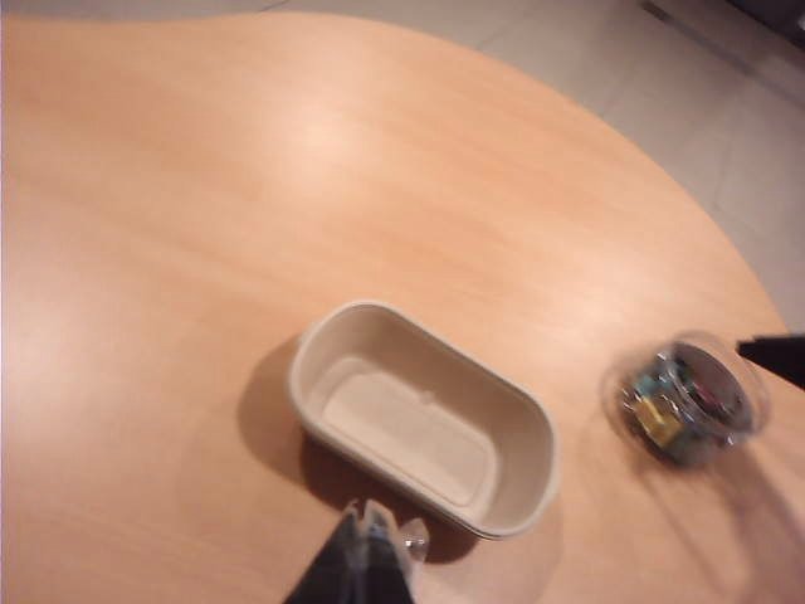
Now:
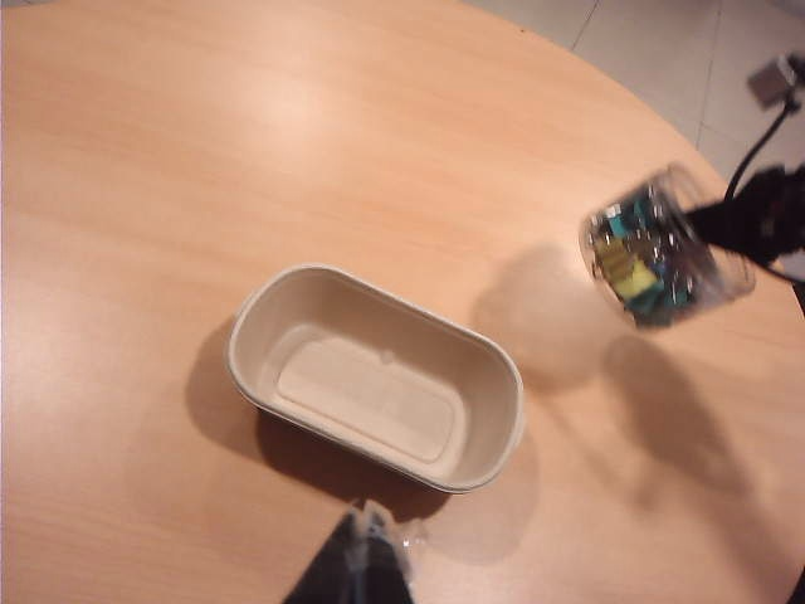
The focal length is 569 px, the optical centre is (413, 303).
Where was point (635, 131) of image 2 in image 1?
[668, 209]
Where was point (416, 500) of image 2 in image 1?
[446, 542]
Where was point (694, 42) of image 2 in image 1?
[714, 126]
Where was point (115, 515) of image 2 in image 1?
[162, 523]
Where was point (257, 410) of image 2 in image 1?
[304, 436]
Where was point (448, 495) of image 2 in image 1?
[478, 539]
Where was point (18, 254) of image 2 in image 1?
[91, 259]
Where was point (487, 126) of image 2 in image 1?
[531, 188]
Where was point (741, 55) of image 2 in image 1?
[758, 144]
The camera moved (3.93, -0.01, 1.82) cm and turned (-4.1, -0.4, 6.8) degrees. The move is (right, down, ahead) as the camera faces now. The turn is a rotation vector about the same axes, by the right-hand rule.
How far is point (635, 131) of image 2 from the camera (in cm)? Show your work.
Match in image 1: (668, 209)
Lens distortion: small
Corrected for the turn = (668, 209) rotated by (4.1, 0.4, -6.8) degrees = (661, 136)
Disparity in x = 661 − 635 = 26 px
Pixels from centre = 661 − 413 = 248 px
Depth = (focal length × move right − pixels from centre × move ahead) / disparity = (569 × 3.93 − 248 × 1.82) / 26 = (2236.17 − 451.36) / 26 = 1784.81 / 26 = 68.6 cm
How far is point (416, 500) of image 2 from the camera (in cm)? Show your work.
Match in image 1: (446, 542)
Lens distortion: small
Corrected for the turn = (446, 542) rotated by (4.1, 0.4, -6.8) degrees = (474, 490)
Disparity in x = 474 − 416 = 58 px
Pixels from centre = 474 − 413 = 61 px
Depth = (focal length × move right − pixels from centre × move ahead) / disparity = (569 × 3.93 − 61 × 1.82) / 58 = (2236.17 − 111.02) / 58 = 2125.15 / 58 = 36.6 cm
